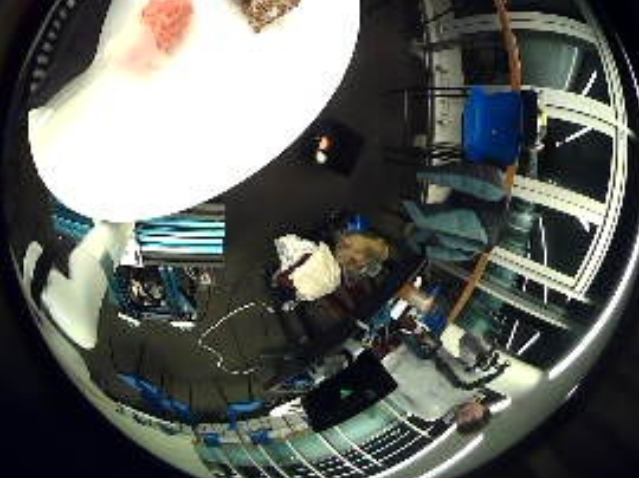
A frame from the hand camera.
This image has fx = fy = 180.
Give me the depth of pixel (280, 185). Round it. Reply in plain English.

Somewhere near 1.12 m.

For my depth test, please say which of pixel (313, 325) and pixel (285, 199) is the farther object. Reply in plain English.

The more distant is pixel (313, 325).

Tell me the distance between pixel (384, 102) and pixel (398, 171). Round it. Reply in plain English.

Somewhere around 0.72 m.

Tell me the distance from the viewpoint to pixel (384, 102). Round it. Reply in plain English.

Roughly 1.18 m from the viewpoint.

